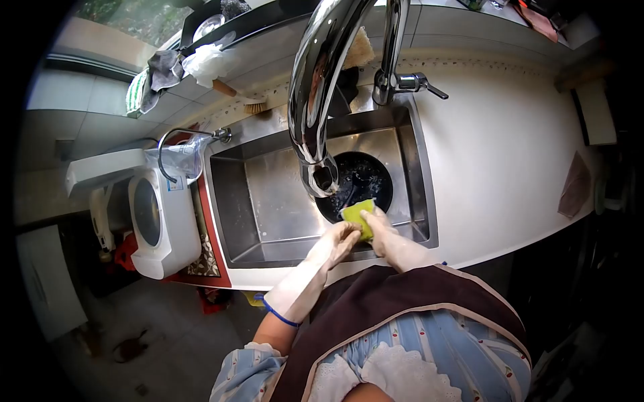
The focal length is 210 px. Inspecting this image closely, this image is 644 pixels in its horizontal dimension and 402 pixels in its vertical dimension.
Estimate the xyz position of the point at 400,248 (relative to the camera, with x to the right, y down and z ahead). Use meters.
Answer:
(0.148, 0.103, 0.408)

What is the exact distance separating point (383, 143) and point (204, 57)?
24.15 inches

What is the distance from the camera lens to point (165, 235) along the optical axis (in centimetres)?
44.2

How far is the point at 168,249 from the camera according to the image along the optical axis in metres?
0.438

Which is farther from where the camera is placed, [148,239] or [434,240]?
[148,239]

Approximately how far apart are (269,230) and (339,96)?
1.853 feet

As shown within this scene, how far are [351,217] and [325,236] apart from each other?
128mm

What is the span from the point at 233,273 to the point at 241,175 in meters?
0.379

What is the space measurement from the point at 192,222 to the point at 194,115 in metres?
0.346

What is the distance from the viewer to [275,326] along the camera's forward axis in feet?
1.149

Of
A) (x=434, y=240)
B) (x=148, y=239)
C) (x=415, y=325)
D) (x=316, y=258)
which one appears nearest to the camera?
(x=415, y=325)

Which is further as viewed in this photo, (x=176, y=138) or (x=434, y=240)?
(x=176, y=138)

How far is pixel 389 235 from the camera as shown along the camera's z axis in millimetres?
425

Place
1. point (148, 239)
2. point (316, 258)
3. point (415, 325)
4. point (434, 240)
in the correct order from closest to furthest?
point (415, 325), point (316, 258), point (434, 240), point (148, 239)

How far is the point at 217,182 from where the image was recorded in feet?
1.951

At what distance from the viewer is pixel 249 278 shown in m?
0.633

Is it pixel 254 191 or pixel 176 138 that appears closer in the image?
pixel 176 138

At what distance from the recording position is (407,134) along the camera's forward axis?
642 millimetres

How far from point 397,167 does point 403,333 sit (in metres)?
0.554

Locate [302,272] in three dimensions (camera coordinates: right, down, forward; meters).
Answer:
(-0.057, 0.151, 0.406)

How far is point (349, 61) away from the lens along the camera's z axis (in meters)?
0.354

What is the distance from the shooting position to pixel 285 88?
504 millimetres

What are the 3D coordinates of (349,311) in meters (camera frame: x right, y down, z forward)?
(0.029, 0.171, 0.282)
